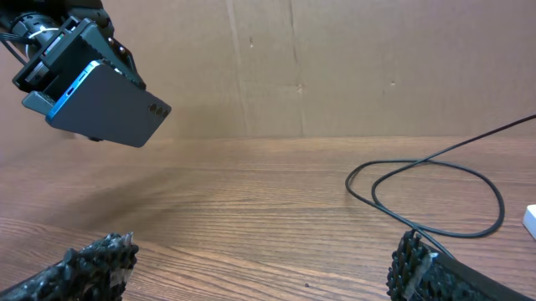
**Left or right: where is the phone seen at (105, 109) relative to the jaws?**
Left

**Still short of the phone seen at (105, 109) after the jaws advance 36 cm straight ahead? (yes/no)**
No

